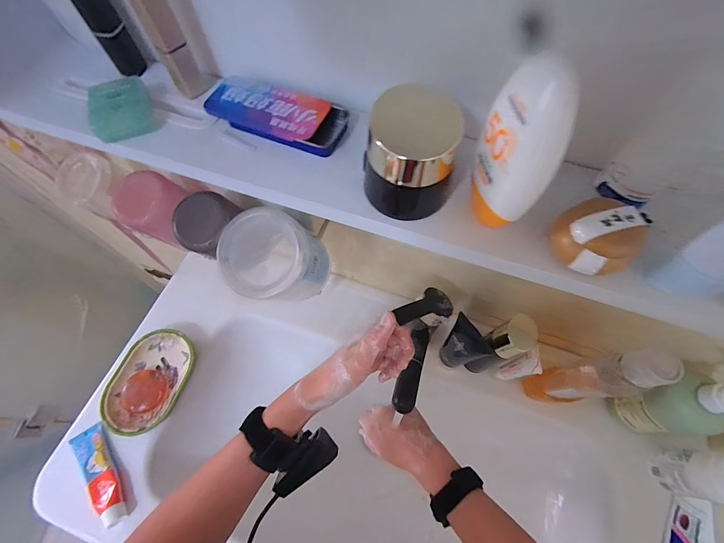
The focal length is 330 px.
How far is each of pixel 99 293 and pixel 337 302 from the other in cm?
91.7

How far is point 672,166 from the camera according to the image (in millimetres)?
203

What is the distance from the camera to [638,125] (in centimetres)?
20.0

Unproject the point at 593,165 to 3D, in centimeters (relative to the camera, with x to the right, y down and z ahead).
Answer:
(15.6, -7.1, 22.5)

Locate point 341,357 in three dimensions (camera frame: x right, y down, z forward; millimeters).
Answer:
(-20, 84, 324)

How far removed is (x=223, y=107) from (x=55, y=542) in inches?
63.97

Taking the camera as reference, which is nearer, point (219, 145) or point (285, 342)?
point (219, 145)

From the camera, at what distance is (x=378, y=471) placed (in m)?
0.604

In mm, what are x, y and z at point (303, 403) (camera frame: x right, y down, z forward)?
(-56, 126, 318)

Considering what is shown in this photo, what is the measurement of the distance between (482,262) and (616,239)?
3.72 inches

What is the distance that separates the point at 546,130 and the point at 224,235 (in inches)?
10.32

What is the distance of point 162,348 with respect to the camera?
0.542 m

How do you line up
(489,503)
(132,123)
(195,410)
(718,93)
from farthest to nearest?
(195,410), (489,503), (132,123), (718,93)

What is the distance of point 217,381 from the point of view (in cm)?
55.7

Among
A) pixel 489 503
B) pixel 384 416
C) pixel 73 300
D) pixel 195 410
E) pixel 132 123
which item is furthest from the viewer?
pixel 73 300

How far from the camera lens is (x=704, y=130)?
18.5cm

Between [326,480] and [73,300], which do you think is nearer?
[326,480]

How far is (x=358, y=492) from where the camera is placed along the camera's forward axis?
1.935 feet

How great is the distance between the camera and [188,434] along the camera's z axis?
1.723 ft

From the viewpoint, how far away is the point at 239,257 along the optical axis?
30.1cm

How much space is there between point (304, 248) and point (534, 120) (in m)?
0.202

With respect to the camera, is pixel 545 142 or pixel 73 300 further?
pixel 73 300

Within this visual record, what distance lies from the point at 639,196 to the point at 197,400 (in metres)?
0.614
